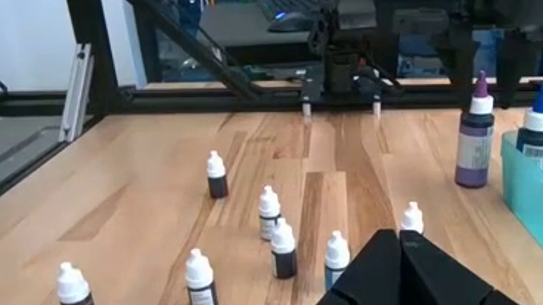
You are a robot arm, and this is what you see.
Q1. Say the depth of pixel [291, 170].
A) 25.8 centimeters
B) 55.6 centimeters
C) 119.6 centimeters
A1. B

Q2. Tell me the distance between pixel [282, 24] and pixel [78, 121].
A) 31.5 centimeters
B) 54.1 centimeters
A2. B

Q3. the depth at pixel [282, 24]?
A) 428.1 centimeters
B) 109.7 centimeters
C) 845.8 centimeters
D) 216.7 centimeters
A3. B

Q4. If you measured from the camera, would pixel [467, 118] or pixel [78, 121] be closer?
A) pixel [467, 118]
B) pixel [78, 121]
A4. A

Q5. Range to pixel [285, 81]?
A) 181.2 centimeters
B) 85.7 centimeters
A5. B

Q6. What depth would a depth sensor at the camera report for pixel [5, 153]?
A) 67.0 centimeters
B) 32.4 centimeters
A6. A

